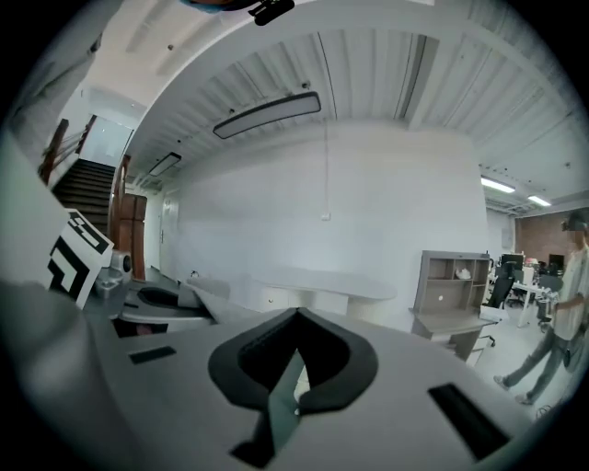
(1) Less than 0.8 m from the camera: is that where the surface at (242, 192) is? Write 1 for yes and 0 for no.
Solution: 0
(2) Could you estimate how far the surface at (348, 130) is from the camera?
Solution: It's about 1.35 m away.
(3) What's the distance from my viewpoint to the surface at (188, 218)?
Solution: Around 2.24 m.
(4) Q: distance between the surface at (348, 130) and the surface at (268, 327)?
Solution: Around 1.95 m, point to point.
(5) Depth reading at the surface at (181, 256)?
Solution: The camera is 2.32 m from the surface at (181, 256).
